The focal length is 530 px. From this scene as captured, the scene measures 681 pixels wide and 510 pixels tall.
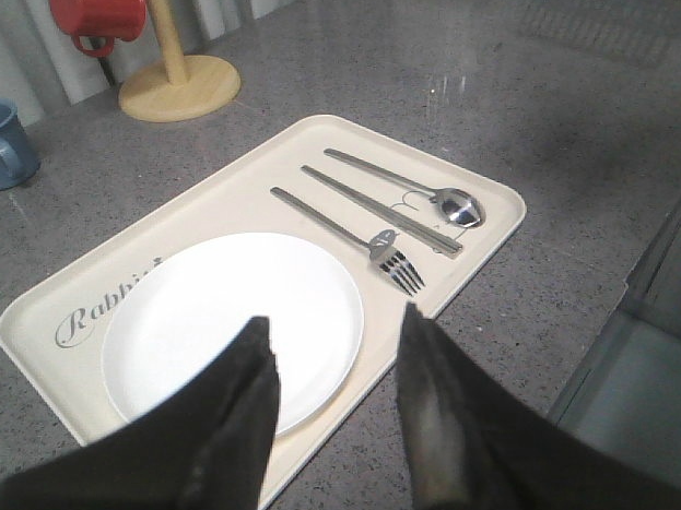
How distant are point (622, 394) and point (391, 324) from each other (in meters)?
0.903

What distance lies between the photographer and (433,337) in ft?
0.344

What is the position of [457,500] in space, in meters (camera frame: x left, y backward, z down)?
(-0.017, -0.082, 0.037)

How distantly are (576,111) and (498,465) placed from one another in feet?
1.936

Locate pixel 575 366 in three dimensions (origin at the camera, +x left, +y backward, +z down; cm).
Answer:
(-15.9, -36.8, 7.5)

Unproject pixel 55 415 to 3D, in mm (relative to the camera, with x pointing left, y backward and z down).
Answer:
(190, -365, 107)

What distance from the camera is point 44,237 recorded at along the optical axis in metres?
0.495

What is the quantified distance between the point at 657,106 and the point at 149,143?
0.555m

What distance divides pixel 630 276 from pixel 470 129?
0.230 meters

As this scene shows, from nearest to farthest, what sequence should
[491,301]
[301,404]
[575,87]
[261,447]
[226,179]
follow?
[261,447] < [301,404] < [491,301] < [226,179] < [575,87]

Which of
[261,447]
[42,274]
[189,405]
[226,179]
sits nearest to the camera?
[189,405]

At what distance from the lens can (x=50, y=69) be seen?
643mm

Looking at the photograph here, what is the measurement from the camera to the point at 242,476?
0.294 ft

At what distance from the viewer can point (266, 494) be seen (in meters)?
0.316

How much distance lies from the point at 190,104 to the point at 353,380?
1.358 feet

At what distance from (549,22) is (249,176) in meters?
0.498

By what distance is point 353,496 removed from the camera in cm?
31.9

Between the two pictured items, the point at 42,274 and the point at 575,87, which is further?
the point at 575,87

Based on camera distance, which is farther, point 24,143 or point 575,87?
point 575,87

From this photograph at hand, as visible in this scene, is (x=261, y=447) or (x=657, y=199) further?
(x=657, y=199)

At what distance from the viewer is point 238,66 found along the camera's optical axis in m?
0.712

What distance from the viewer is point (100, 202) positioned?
1.726ft

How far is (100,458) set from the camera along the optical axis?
0.067 m
